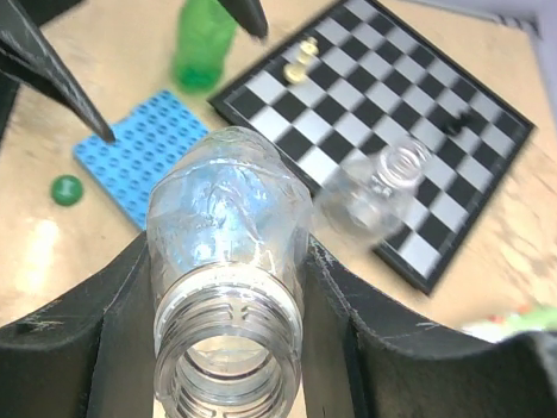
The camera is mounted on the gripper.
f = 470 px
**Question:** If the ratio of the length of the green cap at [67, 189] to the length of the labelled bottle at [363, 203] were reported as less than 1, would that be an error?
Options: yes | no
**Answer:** no

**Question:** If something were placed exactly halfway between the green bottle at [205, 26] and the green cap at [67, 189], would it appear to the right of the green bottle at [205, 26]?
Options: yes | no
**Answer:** no

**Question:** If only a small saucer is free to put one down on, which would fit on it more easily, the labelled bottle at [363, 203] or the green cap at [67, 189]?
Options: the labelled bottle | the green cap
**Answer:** the green cap

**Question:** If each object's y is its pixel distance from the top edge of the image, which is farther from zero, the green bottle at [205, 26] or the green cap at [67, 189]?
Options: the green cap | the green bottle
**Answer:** the green cap

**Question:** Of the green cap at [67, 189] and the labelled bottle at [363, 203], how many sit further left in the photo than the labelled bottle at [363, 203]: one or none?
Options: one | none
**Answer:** one

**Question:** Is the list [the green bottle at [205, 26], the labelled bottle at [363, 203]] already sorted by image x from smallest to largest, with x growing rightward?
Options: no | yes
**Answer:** yes

